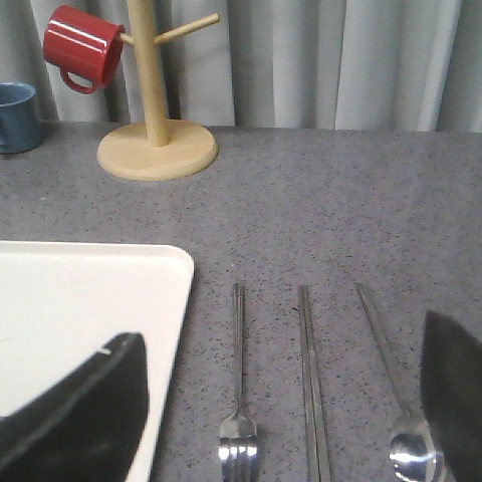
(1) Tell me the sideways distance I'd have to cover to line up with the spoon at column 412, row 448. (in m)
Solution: right: 0.084
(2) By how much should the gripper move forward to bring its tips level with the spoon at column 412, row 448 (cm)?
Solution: 16.0
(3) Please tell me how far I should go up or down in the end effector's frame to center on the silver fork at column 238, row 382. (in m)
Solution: down: 0.162
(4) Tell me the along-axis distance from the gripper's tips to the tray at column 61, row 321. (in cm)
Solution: 25.5
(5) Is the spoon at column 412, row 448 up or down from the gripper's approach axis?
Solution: down
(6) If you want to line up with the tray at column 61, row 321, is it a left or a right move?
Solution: left
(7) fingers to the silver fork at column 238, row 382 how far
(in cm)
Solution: 26.3
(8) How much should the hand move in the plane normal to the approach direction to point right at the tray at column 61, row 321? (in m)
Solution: left: 0.182; down: 0.142
